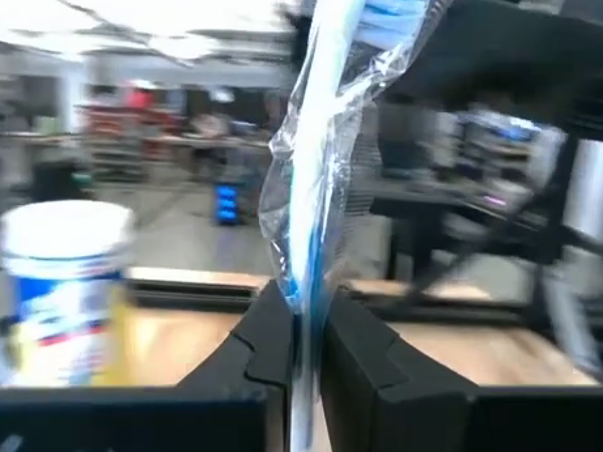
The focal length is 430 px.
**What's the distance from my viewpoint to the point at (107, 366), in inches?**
~15.2 in

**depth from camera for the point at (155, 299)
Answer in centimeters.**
~66.8 cm

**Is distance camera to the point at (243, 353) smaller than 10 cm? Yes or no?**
Yes

